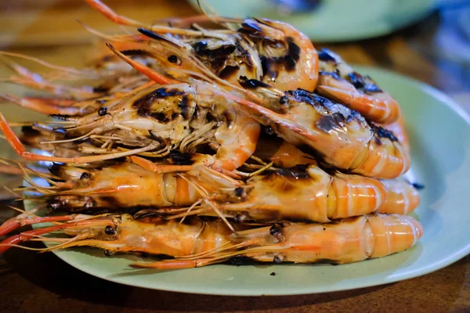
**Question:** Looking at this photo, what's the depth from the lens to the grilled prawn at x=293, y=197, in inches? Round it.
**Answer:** 13 in

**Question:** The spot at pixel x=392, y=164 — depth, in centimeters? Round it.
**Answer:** 36 cm

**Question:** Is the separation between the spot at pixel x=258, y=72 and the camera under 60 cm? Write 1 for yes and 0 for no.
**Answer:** 1

